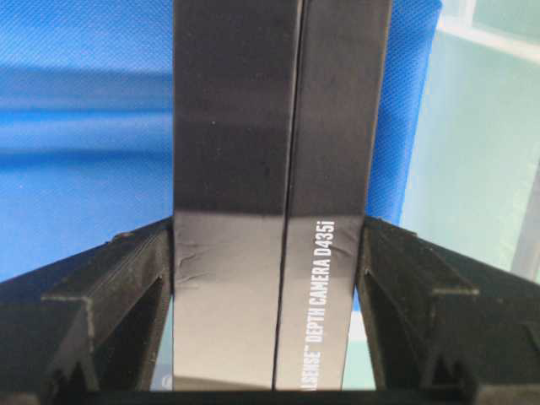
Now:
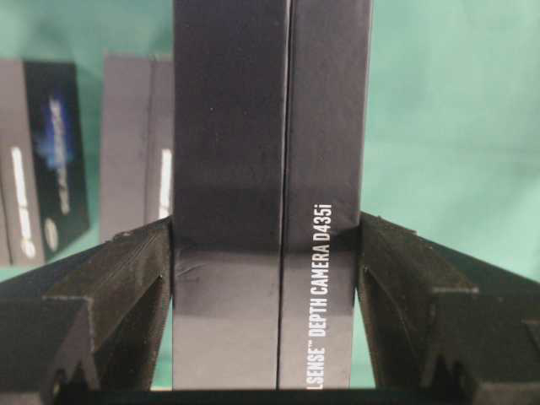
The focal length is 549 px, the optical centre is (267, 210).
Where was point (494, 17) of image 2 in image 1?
out of view
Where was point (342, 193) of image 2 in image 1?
moved
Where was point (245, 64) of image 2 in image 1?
moved
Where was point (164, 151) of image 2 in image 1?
out of view
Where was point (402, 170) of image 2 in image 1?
out of view
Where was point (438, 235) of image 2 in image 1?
out of view
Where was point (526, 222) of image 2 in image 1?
out of view
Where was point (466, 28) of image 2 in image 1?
out of view
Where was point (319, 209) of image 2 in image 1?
moved
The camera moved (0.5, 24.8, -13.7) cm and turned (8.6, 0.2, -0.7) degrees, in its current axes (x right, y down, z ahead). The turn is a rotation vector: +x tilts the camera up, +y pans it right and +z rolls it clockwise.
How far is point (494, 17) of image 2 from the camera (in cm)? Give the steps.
In image 1: out of view, so can't triangulate
Estimated depth ≈ 40.9 cm
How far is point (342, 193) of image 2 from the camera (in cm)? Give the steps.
In image 1: it moved, so can't triangulate
Estimated depth ≈ 14.1 cm
